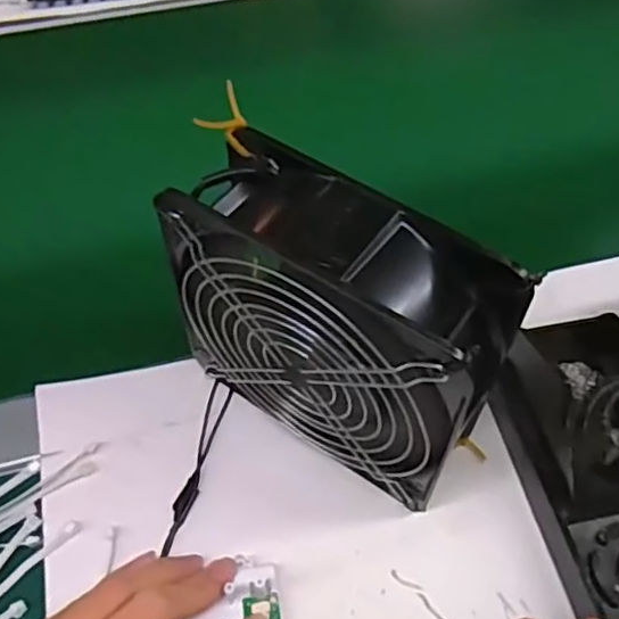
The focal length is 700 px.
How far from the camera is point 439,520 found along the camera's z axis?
0.358m

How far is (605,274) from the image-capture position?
41.0cm

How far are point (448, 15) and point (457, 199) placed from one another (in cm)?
19.9

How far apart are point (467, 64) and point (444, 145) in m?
0.089

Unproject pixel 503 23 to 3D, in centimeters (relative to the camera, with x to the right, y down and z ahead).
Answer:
(20.6, -30.3, 72.2)

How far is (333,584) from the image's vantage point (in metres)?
0.337

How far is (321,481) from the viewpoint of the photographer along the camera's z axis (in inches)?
14.52

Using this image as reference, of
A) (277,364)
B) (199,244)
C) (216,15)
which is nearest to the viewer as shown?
(199,244)

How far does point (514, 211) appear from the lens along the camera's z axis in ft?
2.574

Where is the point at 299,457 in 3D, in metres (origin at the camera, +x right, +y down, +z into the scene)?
(-0.005, 0.079, 0.375)

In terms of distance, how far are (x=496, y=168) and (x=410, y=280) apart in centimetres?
54.4

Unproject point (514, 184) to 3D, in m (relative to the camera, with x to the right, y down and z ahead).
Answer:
(0.233, -0.141, 0.778)

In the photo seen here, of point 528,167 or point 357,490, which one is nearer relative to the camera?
point 357,490

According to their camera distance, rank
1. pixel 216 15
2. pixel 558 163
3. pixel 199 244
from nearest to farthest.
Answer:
pixel 199 244 < pixel 216 15 < pixel 558 163

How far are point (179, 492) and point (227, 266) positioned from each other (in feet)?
0.446

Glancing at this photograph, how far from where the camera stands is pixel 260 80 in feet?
2.364

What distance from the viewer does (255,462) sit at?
37.2 cm

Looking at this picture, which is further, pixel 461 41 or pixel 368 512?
pixel 461 41

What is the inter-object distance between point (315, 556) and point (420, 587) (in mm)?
52

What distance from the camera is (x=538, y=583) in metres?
0.337

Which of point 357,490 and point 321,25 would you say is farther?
point 321,25

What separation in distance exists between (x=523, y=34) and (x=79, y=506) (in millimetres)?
636

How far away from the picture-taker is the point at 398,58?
0.740 m
